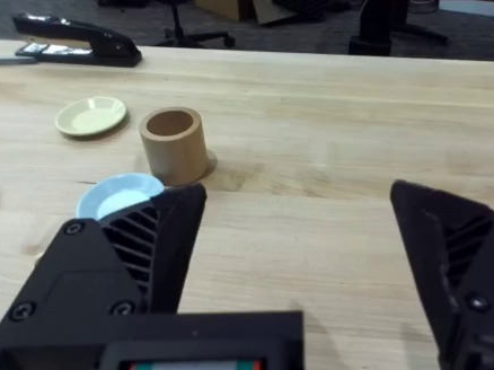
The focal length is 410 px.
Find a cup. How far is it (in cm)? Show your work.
Location: (174, 146)
Edge pixels: (146, 154), (204, 138)
Apparent size = √((204 - 146)² + (154 - 138)²) = 60 px
Real size ≈ 5.6 cm
Depth = focal length · real size / apparent size = 410 · 5.6 / 60 = 38.3 cm
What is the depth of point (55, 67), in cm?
61.2
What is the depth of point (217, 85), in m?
0.573
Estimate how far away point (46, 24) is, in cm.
58.4
